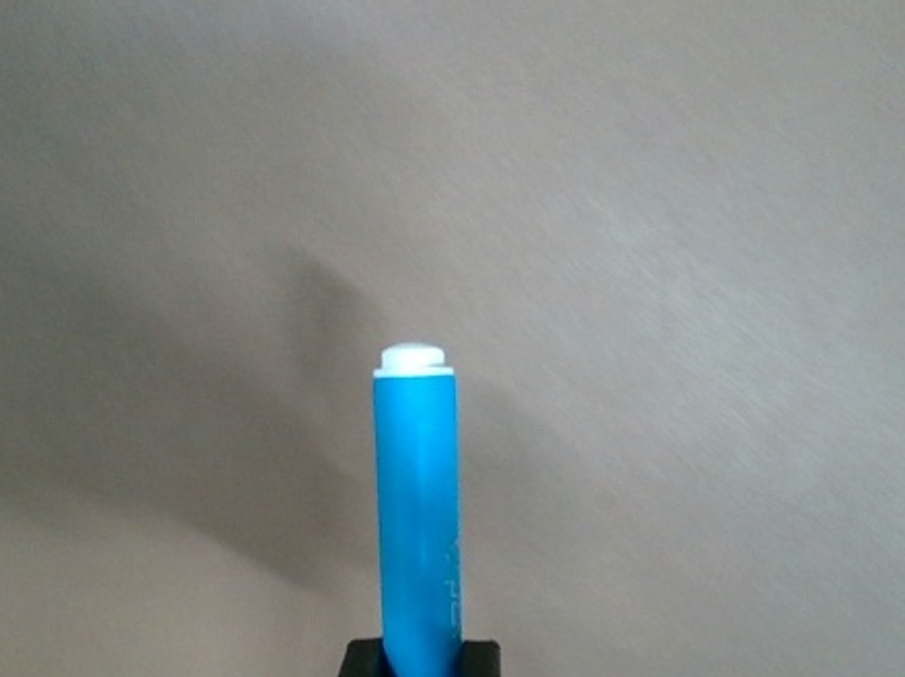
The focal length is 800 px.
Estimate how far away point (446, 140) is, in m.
0.181
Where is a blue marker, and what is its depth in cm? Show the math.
Position in the image: (413, 382)
Endpoints: (381, 615), (457, 613)
Size in the image = sqrt((457 - 381)^2 + (615 - 613)^2) = 76 px
Physical size ≈ 1.4 cm
Depth = focal length * physical size / size in the image = 800 * 1.4 / 76 = 14.7 cm
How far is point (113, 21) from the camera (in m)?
0.169
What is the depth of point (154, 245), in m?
0.181
